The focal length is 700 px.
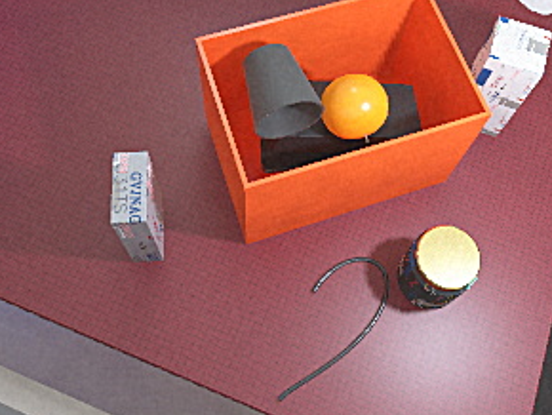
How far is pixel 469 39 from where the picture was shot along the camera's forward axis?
1.087m

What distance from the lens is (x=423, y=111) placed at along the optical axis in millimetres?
989

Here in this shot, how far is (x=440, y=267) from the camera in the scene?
2.791 ft

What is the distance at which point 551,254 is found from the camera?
97.9 centimetres

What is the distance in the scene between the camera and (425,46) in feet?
2.979

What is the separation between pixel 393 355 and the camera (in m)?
0.931

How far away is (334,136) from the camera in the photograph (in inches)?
34.91

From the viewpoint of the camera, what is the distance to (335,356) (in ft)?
3.028

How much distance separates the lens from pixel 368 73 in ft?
3.444
